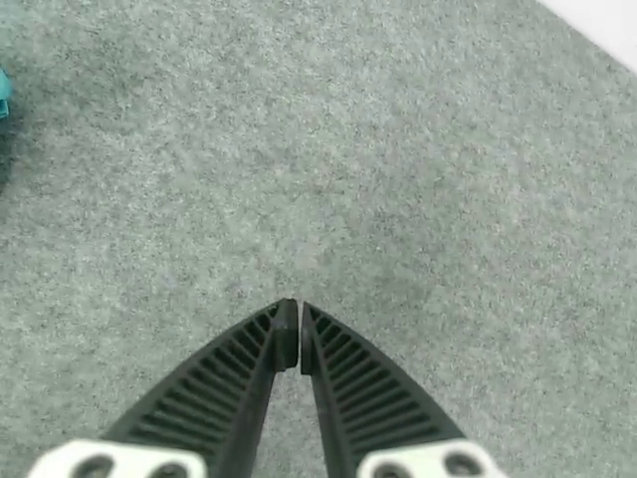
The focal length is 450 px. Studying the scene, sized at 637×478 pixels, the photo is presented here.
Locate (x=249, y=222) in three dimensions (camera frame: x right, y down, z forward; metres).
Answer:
(-0.056, -0.012, 0.317)

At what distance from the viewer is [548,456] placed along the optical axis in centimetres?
38.8

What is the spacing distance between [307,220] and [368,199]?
0.053 m

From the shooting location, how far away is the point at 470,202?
0.381 metres

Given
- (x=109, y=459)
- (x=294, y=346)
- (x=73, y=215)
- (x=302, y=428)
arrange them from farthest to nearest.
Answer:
(x=302, y=428), (x=73, y=215), (x=294, y=346), (x=109, y=459)

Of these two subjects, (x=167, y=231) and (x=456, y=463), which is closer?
(x=456, y=463)

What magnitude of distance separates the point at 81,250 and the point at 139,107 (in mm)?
101

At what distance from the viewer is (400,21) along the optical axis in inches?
14.56

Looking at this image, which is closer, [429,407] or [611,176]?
[429,407]

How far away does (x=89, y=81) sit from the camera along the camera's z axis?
290mm

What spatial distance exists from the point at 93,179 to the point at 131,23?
0.109 metres

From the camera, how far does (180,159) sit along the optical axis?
1.000ft

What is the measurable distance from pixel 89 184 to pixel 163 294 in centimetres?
8.3

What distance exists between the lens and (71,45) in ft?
0.943

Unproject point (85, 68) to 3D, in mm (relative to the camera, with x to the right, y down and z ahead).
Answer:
(-157, -110, 290)

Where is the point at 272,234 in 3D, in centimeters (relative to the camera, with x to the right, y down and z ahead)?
(-4.1, -0.4, 32.2)

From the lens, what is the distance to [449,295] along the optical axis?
36.7cm

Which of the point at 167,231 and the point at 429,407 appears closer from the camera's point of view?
the point at 429,407

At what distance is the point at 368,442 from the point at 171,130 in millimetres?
273

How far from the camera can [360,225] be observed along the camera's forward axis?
0.345 meters

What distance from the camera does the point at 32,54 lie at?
280mm

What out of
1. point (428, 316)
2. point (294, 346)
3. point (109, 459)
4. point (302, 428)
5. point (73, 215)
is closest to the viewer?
point (109, 459)

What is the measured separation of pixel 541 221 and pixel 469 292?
0.101 m
